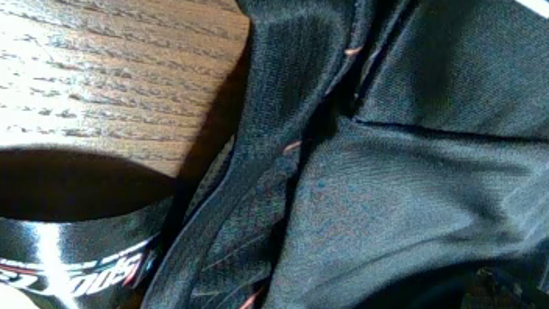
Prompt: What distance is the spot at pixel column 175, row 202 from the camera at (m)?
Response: 0.104 metres.

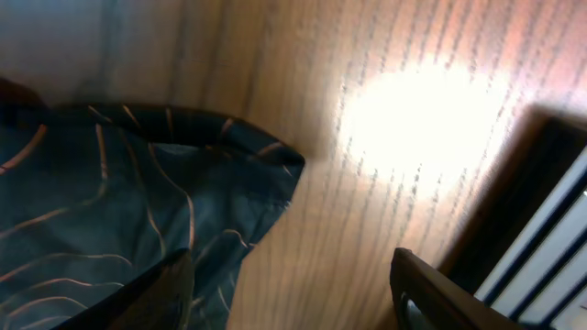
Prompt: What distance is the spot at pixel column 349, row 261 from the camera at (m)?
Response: 0.157 metres.

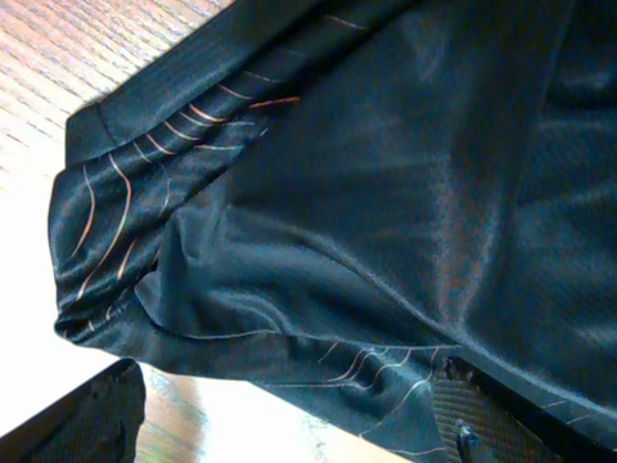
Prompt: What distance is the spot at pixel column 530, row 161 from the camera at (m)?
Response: 0.131 metres.

